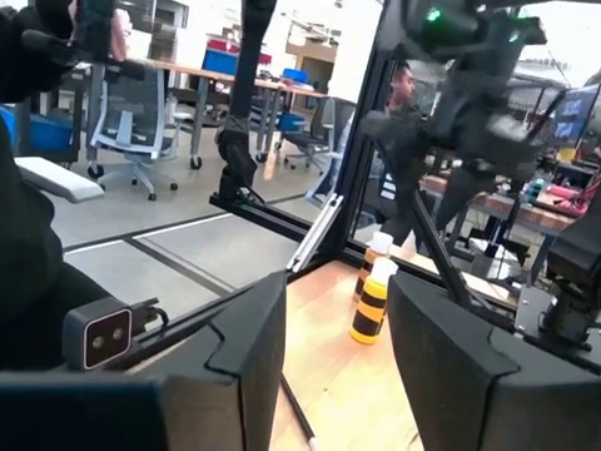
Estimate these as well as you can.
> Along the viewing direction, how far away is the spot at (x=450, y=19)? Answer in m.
0.339 m
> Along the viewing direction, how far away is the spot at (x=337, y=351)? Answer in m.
0.453 m
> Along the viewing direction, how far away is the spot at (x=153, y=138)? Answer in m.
3.108 m
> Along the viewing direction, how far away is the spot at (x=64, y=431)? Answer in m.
0.034 m
